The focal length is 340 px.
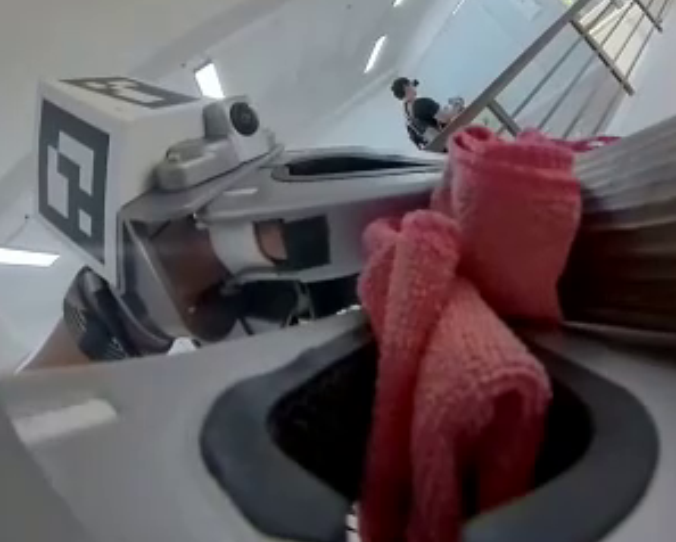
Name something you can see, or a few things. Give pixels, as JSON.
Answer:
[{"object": "rail", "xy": [611, 17]}]

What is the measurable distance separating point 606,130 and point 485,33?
3.768 meters

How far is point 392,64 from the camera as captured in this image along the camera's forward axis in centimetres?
623.1

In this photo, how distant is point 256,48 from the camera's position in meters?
4.171

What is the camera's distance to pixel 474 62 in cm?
484.7

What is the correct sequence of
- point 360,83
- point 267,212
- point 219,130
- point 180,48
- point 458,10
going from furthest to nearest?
point 360,83
point 458,10
point 180,48
point 219,130
point 267,212

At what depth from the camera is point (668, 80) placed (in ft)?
5.170

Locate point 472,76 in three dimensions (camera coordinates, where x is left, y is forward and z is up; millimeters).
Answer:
(-2325, 5125, 3408)

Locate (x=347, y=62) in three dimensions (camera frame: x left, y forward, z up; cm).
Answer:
(-0.2, 615.7, 411.7)

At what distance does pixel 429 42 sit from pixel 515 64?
4.921m

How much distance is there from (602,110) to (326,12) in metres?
4.461

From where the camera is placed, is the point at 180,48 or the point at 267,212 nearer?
the point at 267,212

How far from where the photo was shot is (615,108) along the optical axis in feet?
5.803

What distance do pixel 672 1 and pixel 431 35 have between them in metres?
4.283

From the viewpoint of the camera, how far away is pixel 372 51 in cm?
561.9

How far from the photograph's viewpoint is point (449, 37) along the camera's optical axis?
483.8 cm

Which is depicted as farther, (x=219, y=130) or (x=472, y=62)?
(x=472, y=62)

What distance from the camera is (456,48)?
16.174 ft
